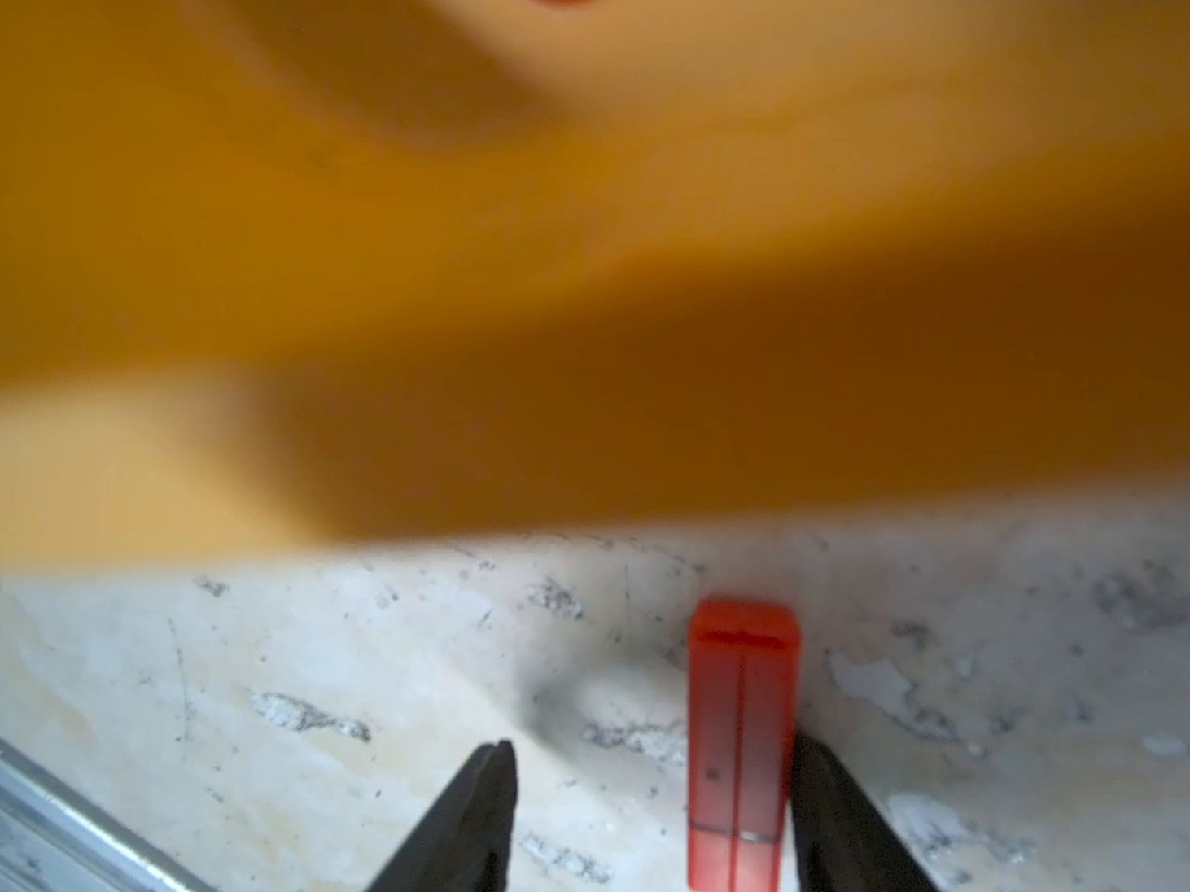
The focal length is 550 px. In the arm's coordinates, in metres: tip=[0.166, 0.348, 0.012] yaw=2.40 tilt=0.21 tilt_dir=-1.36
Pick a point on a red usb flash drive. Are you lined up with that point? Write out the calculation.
Red usb flash drive: pixel (741, 747)
Where the gripper would land: (660, 760)
Gap right in the picture ≈ 0.013 m
Gap up in the picture ≈ 0.015 m
Picture right, in the arm's axes = (cos(yaw), sin(yaw)) = (cos(2.40), sin(2.40)) = (-0.737, 0.675)
Picture up, in the arm's axes = (-sin(yaw), cos(yaw)) = (-0.675, -0.737)
Move = gap right · picture right + gap up · picture up = 0.013 · (-0.737, 0.675) + 0.015 · (-0.675, -0.737) = (-0.020, -0.002) m
Target = tip + move = (0.166, 0.348) + (-0.020, -0.002) = (0.146, 0.346) m
Length of the move = √((-0.020)² + (-0.002)²) = 0.02010 m
Lined up (within 0.02 m)? 0.02010 ≥ 0.02, so no
